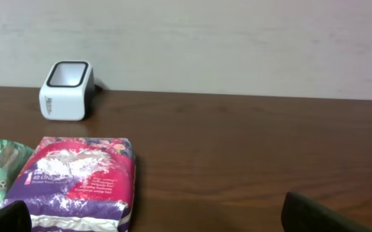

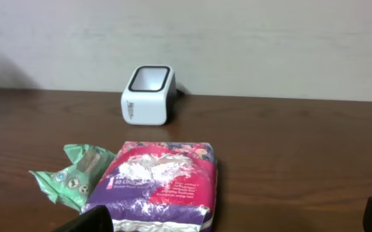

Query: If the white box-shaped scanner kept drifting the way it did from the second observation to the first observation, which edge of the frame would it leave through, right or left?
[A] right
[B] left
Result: B
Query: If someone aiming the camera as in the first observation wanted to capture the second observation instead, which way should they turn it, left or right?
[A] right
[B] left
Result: B
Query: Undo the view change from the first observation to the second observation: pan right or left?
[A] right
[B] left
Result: A
